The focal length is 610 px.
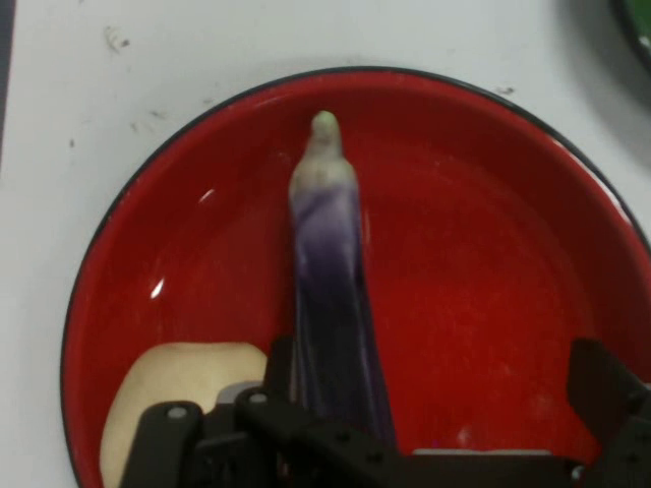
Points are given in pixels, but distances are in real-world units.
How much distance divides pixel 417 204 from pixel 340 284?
5.3 cm

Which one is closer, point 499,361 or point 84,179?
point 499,361

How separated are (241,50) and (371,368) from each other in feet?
0.520

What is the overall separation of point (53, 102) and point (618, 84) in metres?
0.259

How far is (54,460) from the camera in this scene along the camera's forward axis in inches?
11.30

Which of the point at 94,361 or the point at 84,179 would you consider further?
the point at 84,179

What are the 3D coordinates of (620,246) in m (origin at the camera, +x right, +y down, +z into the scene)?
(0.113, 0.001, 0.239)

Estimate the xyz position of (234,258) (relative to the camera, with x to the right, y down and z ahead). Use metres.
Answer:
(-0.042, 0.007, 0.279)

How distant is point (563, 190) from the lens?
0.243m

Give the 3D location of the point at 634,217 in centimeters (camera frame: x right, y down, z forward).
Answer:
(11.8, -1.0, 23.8)

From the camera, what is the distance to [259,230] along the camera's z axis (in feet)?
0.911

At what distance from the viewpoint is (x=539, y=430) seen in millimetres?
251

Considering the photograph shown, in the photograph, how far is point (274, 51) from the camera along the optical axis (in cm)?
28.7

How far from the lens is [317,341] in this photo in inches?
9.66

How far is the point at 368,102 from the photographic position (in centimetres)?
25.5

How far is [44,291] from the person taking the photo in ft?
0.968

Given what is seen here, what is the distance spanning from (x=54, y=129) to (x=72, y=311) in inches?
3.81

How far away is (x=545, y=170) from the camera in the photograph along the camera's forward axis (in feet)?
0.796

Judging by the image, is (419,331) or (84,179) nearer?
(419,331)

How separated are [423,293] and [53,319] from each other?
0.569 feet

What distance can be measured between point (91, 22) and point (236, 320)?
0.164 meters
